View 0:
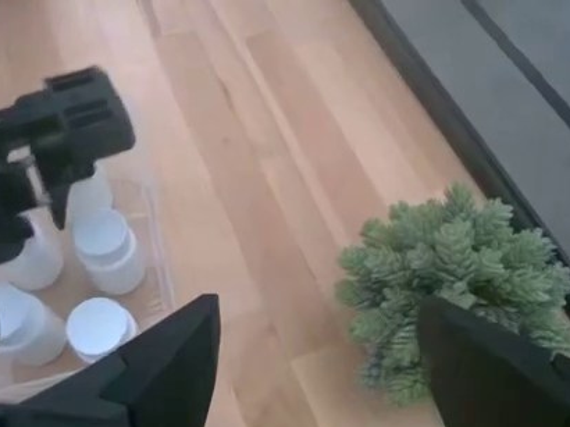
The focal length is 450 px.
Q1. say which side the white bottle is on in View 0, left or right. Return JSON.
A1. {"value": "left"}

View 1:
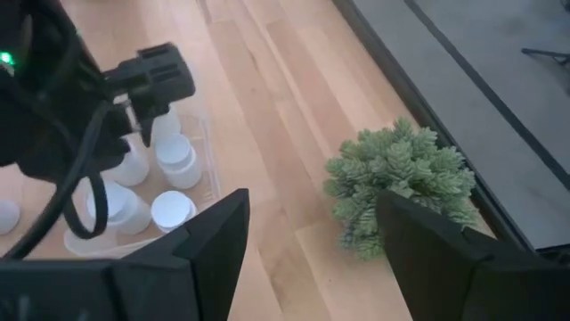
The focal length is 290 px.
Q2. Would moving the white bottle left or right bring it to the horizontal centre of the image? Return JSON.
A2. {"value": "right"}

